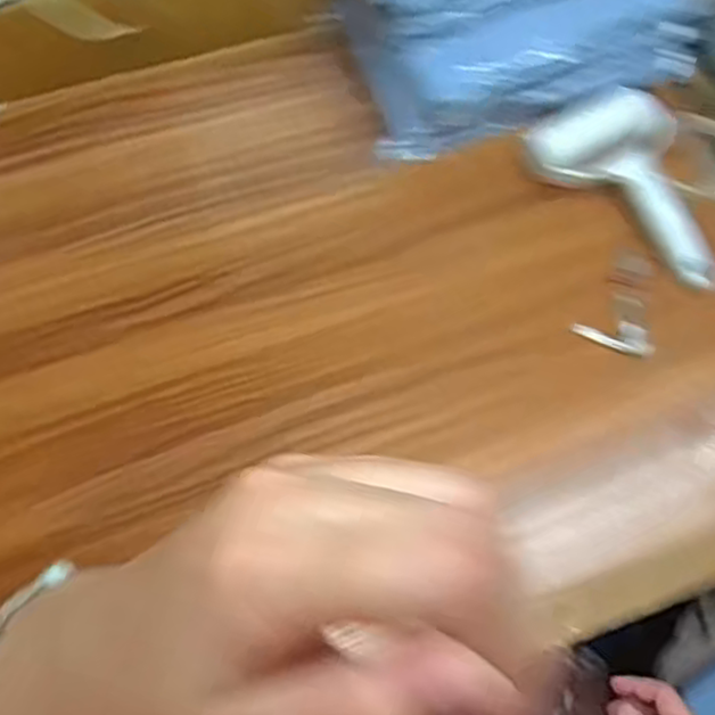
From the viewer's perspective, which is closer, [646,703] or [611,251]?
[646,703]

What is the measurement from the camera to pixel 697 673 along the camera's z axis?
3.187ft

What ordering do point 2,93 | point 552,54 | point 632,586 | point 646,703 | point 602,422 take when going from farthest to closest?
1. point 2,93
2. point 552,54
3. point 602,422
4. point 632,586
5. point 646,703

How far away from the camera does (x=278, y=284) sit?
68.7 cm

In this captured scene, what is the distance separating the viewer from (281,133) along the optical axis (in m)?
0.749

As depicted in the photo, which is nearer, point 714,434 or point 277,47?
point 714,434

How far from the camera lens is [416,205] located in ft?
2.299

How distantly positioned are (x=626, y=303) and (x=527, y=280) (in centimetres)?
8.6

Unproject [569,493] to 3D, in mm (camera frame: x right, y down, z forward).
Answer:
(165, 106, 590)

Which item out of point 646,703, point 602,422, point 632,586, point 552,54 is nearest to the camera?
point 646,703

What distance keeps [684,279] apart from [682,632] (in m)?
0.584

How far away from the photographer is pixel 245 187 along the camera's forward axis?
731 millimetres

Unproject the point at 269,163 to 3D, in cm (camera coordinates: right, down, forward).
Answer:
(-7.5, -17.3, 73.8)

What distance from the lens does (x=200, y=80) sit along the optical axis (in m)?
0.785

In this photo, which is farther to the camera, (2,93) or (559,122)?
(2,93)

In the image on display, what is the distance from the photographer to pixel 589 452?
1.977ft

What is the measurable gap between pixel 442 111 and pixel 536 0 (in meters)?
0.119

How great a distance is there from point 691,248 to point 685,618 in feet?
1.981

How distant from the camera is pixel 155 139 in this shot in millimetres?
757

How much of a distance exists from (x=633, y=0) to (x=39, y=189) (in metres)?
0.540

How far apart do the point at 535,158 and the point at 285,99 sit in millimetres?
243

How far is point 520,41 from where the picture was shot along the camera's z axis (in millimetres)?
665

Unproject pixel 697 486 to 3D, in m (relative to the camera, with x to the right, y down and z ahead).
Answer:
(0.264, 0.101, 0.581)
